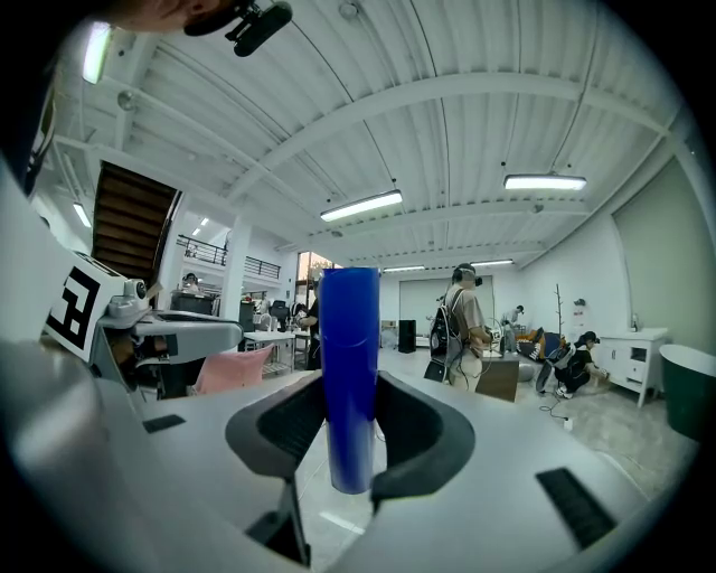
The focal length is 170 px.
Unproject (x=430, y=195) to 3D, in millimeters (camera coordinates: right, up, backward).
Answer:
(1077, 1359, -2146)

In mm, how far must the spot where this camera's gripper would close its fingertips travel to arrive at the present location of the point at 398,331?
5411

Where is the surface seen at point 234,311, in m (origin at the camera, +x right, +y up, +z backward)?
(-1.648, -0.304, -2.010)

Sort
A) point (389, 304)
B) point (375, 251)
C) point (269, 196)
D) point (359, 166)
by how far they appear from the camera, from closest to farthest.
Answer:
point (359, 166) → point (269, 196) → point (375, 251) → point (389, 304)

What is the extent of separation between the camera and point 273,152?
1.41 m

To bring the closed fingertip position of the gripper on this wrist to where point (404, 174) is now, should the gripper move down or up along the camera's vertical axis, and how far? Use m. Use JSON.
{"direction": "up", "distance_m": 1.484}

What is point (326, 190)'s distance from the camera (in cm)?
218.3

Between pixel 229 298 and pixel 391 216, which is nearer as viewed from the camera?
pixel 229 298

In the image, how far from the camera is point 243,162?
4.964 ft

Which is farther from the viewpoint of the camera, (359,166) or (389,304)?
(389,304)

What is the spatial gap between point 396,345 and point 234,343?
5.86 m

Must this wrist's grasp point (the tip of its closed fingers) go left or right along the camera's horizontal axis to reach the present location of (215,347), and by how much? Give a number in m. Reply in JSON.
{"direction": "left", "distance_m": 0.121}

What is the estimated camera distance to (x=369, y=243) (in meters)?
3.90

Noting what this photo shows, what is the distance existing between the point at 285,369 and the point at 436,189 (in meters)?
3.80

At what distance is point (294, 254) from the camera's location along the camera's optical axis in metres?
7.00

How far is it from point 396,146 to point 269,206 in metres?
2.16

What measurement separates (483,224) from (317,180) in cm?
302.5

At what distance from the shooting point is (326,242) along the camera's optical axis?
3.43 metres

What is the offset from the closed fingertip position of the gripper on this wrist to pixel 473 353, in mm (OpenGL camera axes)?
(901, -430, -978)

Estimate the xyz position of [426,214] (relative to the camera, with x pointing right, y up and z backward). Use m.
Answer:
(1.149, 1.210, -2.481)

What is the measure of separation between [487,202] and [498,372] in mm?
2384

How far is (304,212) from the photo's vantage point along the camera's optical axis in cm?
270.0

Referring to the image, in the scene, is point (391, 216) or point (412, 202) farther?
point (391, 216)

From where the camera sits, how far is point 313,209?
2.64 meters

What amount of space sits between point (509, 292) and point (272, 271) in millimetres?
8344

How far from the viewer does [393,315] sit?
221.84 inches

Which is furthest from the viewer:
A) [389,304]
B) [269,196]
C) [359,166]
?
[389,304]
